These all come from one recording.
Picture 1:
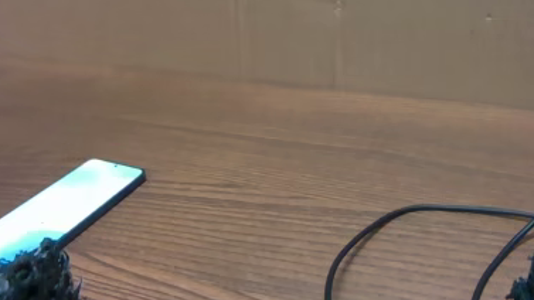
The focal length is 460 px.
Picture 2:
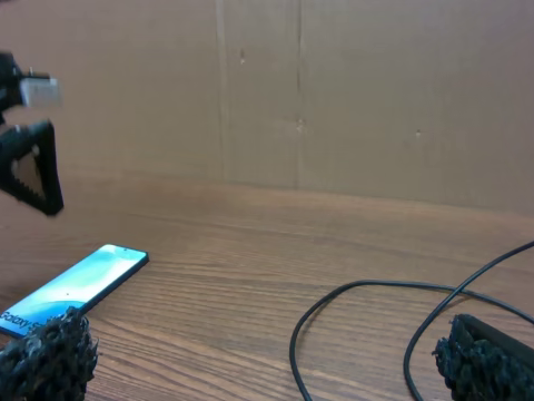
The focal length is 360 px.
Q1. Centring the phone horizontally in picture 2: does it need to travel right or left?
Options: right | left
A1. right

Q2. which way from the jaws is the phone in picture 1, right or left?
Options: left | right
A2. left

